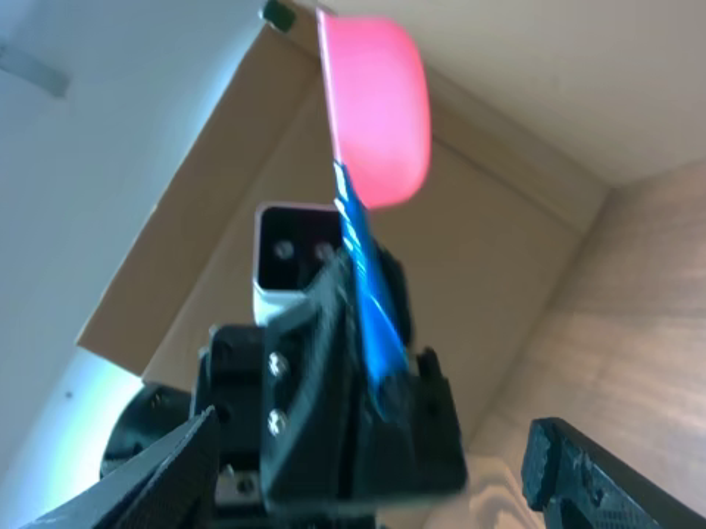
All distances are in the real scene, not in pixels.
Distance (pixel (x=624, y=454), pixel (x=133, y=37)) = 2.436 m.
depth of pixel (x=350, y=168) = 0.149 m.
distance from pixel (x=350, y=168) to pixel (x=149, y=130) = 2.314 m.
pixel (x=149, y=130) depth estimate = 2.195 m.
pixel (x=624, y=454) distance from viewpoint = 0.527 m.
